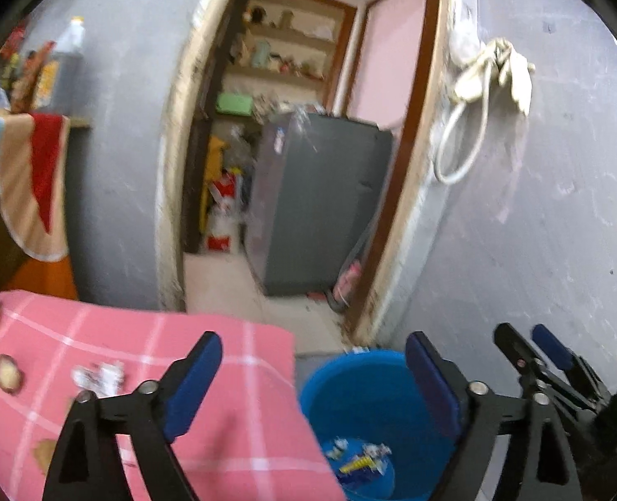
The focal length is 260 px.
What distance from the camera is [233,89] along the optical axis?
4.887 feet

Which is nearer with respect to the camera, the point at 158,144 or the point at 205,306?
the point at 158,144

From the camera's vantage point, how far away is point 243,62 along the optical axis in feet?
4.568

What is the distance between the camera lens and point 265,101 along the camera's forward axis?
154.3 centimetres

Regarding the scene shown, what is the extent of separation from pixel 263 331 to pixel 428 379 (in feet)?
0.703

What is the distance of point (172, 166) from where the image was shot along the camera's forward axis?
1.708 ft

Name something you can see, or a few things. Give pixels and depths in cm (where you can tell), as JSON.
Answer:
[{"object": "blue bucket", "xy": [375, 408], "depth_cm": 41.0}, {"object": "grey fridge", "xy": [321, 202], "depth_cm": 106.8}, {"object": "grey wall", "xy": [536, 234]}, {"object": "crumpled white wrapper", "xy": [99, 378]}, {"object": "round brownish scrap", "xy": [8, 373]}, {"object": "pink checked tablecloth", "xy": [216, 428], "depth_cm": 14.6}]

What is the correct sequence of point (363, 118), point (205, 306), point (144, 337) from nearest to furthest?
1. point (144, 337)
2. point (205, 306)
3. point (363, 118)

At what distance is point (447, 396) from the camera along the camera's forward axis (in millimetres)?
64

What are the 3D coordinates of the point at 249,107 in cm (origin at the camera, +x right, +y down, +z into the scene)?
(-38.5, -94.1, 144.5)

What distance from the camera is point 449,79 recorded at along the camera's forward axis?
0.589 metres

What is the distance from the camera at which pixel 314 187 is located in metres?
1.028

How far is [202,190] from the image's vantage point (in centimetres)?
133.3

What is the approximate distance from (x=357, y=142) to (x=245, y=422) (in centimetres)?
106.8

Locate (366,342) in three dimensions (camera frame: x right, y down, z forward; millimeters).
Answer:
(236, 369, 962)

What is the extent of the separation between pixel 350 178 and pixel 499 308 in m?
0.782

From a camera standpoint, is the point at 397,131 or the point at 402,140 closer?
the point at 402,140

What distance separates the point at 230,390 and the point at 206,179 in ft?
4.642
